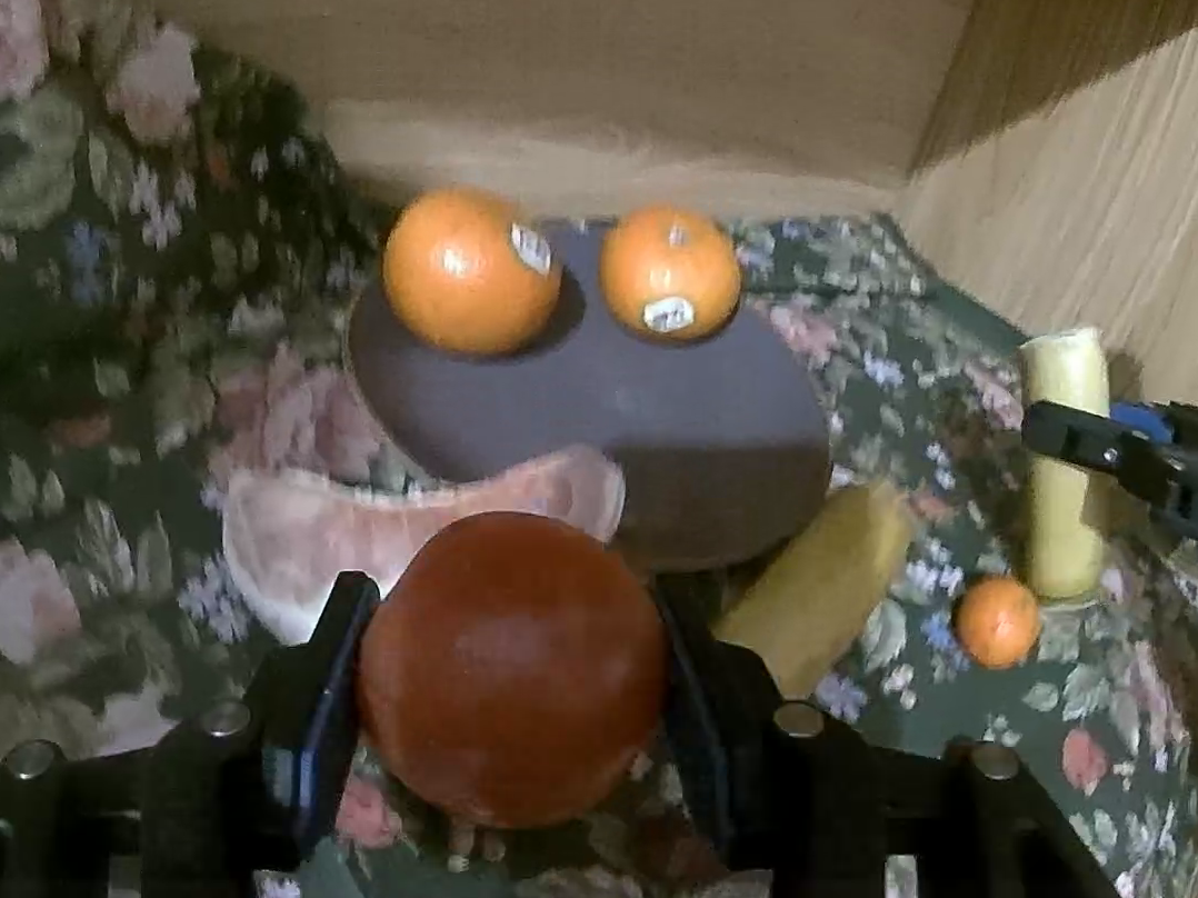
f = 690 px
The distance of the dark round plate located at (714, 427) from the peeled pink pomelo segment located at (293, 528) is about 7 inches.
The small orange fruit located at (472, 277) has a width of 3 inches.
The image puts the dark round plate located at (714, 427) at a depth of 10 inches.
